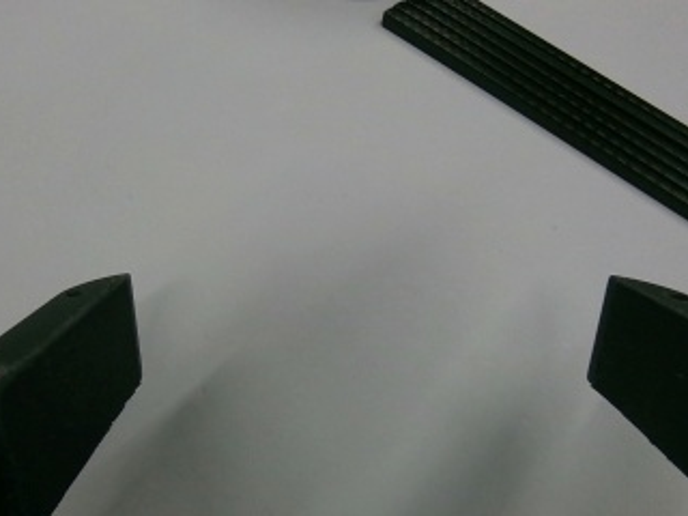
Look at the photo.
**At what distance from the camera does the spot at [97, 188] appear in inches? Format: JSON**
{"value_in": 5.3}

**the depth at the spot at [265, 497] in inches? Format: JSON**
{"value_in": 4.0}

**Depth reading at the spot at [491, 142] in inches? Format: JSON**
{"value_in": 6.3}

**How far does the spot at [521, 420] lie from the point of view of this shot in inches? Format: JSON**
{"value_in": 4.6}

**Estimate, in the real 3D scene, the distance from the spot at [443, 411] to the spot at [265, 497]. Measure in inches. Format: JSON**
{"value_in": 1.8}

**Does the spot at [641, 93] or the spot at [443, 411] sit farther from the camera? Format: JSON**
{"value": "spot at [641, 93]"}

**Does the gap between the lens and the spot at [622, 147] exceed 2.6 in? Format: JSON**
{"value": true}

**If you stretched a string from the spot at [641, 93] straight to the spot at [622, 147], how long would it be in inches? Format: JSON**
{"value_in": 1.5}

